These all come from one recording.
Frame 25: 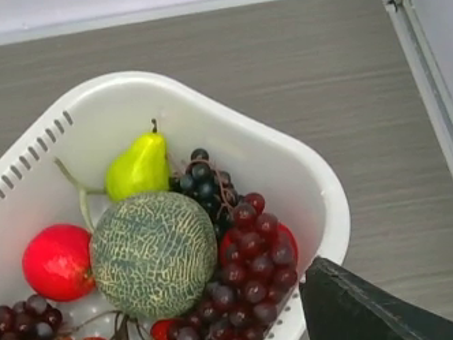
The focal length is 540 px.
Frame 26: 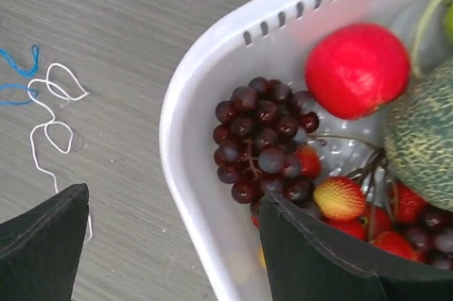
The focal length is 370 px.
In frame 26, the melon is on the right.
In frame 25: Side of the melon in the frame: left.
